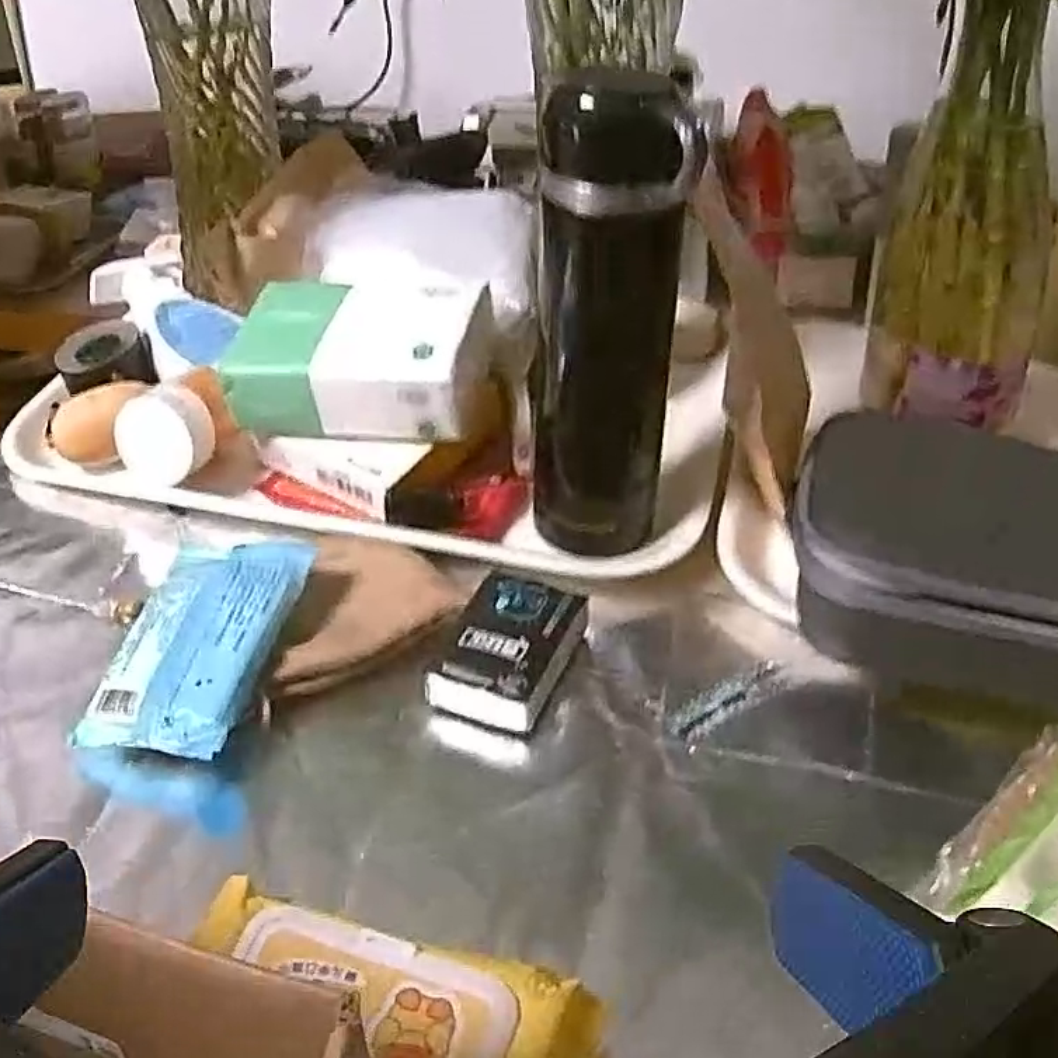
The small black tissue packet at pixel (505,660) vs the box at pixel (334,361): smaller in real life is the small black tissue packet.
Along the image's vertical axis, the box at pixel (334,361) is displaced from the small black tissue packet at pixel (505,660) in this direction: up.
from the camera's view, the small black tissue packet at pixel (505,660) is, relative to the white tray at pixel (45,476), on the right.
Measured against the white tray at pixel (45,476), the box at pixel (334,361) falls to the right in the image.
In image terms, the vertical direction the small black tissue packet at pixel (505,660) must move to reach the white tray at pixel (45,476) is up.
